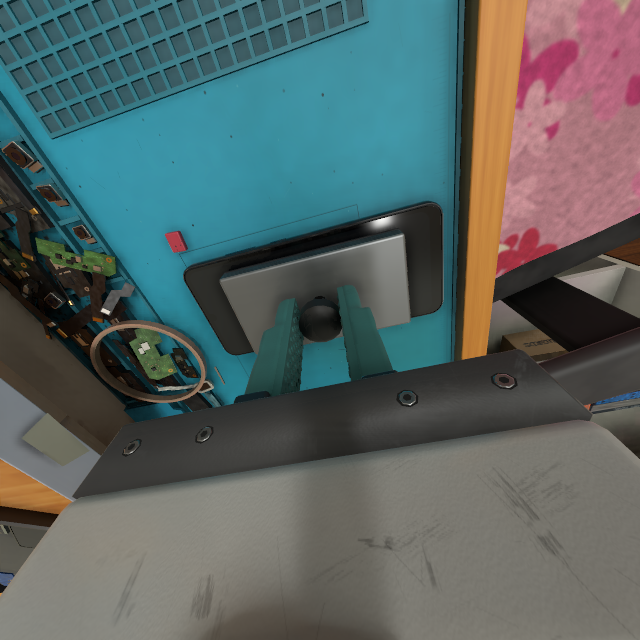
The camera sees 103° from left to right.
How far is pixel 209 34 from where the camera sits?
111 mm

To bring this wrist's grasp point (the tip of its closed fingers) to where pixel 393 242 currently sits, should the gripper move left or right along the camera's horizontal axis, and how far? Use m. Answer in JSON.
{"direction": "right", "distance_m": 0.040}

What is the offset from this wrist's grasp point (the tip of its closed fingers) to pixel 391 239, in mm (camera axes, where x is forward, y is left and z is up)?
(-15, -39, 36)

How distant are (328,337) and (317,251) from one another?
0.051m

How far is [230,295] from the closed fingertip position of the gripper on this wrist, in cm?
5.5

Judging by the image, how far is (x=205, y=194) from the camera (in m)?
0.145

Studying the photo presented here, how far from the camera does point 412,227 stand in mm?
148

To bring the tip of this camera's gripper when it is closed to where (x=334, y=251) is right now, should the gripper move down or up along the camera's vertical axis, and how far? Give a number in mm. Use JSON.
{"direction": "up", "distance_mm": 30}

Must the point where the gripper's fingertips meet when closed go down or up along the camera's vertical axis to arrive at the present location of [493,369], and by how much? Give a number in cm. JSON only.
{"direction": "down", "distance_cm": 1.9}

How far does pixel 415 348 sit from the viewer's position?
20.6 centimetres

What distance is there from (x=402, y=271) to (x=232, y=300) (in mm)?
104

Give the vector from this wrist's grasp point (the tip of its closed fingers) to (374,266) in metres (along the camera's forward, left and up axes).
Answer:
(-0.007, -0.031, 0.023)

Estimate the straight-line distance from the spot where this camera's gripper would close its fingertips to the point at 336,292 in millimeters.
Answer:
13

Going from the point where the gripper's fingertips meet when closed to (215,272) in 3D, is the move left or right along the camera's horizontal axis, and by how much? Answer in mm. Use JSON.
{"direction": "left", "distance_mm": 67}

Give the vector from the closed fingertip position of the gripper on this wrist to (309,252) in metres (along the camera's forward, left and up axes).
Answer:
(-0.003, 0.006, 0.032)

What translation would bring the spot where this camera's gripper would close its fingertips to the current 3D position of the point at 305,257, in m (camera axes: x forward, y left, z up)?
(-0.009, 0.008, 0.027)

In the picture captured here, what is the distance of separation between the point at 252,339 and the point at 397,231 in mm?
113

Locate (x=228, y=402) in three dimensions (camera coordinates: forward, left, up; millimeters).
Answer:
(239, 86, -78)

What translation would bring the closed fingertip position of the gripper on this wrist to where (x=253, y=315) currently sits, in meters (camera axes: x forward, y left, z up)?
(0.010, 0.043, -0.005)

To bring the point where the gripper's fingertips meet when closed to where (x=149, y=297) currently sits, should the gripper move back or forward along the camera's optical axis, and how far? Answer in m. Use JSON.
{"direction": "forward", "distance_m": 0.027}
